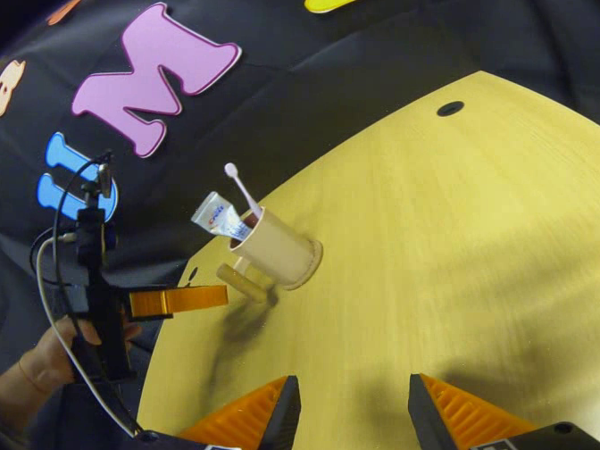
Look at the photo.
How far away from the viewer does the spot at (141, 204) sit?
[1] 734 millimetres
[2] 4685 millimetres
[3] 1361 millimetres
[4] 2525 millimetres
1
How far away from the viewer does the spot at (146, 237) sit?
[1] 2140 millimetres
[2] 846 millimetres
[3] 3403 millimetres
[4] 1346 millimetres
2
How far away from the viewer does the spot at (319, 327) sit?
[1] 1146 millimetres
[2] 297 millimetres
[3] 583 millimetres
2
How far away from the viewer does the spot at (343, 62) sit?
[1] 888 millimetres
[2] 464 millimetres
2
